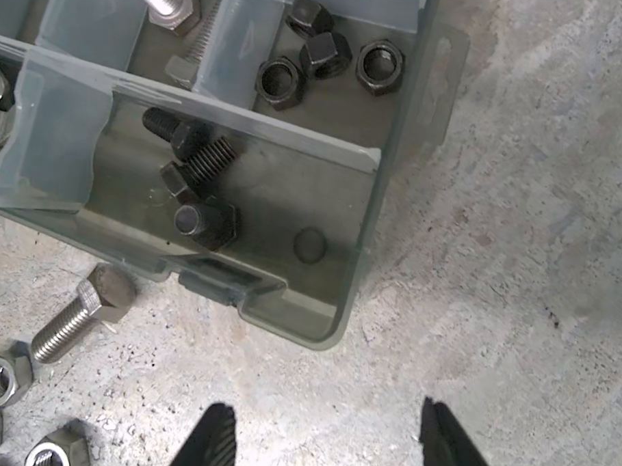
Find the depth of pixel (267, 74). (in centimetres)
Depth: 20.9 centimetres.
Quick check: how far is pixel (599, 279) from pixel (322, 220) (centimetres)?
~11.7 centimetres
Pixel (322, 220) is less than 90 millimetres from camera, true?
no
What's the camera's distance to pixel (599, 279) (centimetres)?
Its depth is about 19.2 centimetres.
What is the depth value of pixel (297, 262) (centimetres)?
About 21.6 centimetres.
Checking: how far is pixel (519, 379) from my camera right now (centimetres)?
Pixel (519, 379) sits about 19.8 centimetres away.
